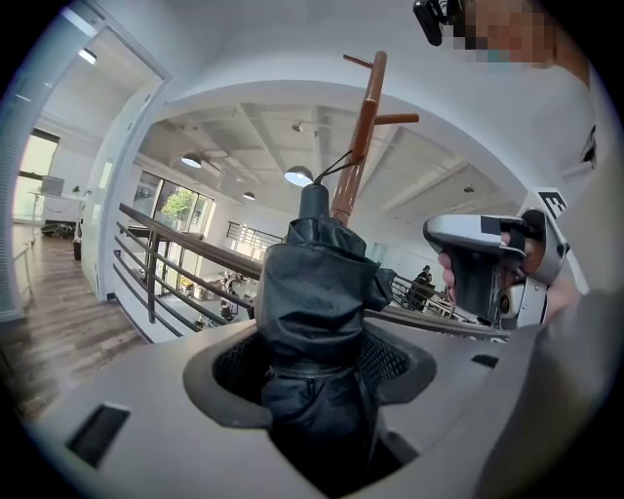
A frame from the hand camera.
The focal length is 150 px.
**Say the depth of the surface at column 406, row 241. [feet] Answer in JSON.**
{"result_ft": 17.9}

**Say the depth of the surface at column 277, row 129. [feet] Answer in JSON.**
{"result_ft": 8.9}

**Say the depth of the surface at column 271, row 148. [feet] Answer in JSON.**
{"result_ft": 11.1}

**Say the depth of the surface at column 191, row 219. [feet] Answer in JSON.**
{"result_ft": 14.8}

